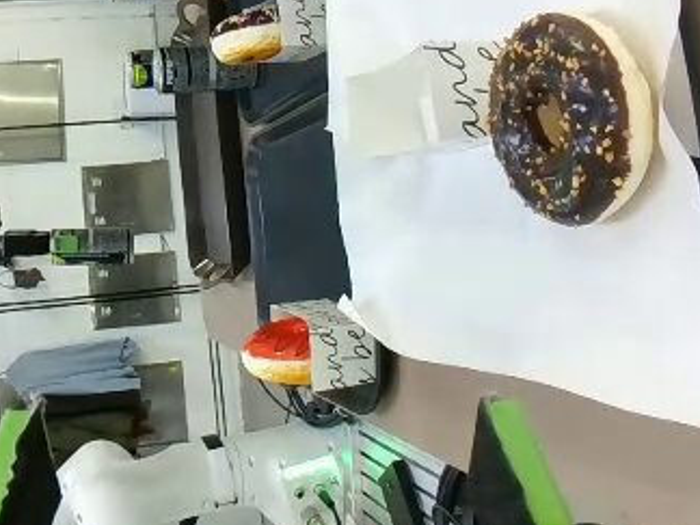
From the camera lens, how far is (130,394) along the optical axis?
3330 millimetres

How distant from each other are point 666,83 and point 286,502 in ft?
2.795

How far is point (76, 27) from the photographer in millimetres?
3154

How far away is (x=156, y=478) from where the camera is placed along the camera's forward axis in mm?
959

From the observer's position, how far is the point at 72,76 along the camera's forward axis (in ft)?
10.311

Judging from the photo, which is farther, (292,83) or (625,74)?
(292,83)

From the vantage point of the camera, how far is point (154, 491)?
0.949 m

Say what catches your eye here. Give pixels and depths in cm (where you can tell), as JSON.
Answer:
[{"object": "empty paper box", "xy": [413, 100]}, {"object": "chocolate donut", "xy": [571, 119], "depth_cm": 30.7}]

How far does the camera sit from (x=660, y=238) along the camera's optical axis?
0.299 m

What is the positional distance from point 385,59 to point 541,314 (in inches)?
7.78

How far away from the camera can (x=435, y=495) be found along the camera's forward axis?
79.3 centimetres

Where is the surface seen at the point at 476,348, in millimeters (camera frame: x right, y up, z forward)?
(69, -47, 420)

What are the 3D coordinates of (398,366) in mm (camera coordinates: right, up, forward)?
(36, -74, 560)

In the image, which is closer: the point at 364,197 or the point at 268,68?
the point at 364,197

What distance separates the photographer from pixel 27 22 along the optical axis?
3.067 m

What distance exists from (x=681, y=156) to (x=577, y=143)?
0.043 m

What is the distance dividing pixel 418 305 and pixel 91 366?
3.085 metres

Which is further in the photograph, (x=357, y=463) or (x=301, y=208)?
(x=357, y=463)
